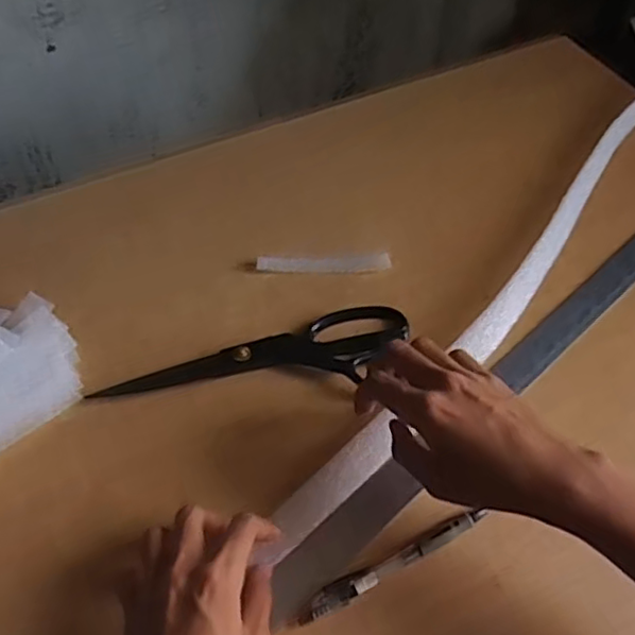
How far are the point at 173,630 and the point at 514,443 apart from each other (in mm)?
209

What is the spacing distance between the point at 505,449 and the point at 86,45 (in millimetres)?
1084

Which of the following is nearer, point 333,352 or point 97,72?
point 333,352

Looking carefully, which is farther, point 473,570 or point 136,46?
point 136,46

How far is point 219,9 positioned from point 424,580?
1134 mm

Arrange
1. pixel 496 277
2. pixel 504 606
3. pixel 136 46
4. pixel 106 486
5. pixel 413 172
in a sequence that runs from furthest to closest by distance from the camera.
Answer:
pixel 136 46 > pixel 413 172 > pixel 496 277 > pixel 106 486 > pixel 504 606

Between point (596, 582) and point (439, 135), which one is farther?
point (439, 135)

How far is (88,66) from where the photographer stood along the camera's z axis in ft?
3.906

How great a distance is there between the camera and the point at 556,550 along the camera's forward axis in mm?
432

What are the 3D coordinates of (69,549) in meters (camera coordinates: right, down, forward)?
(-0.159, 0.149, 0.426)

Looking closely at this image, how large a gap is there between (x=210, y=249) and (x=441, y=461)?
31.2 centimetres

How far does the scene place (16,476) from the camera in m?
0.454

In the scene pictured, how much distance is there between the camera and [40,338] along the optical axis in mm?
502

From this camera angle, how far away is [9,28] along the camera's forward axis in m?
1.079

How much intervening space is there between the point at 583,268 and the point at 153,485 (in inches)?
15.46

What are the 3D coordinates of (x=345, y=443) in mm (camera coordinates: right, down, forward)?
(20, 90, 476)

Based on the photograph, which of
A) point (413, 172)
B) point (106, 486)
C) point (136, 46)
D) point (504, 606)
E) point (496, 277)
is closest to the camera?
point (504, 606)

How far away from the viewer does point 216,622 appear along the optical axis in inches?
13.51

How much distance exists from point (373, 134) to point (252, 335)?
0.254 m

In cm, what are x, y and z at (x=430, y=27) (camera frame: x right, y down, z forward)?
(24.8, -63.7, 146.0)

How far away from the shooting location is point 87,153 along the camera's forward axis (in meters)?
1.326

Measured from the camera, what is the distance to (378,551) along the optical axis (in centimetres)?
42.9

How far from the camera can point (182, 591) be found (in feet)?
1.164
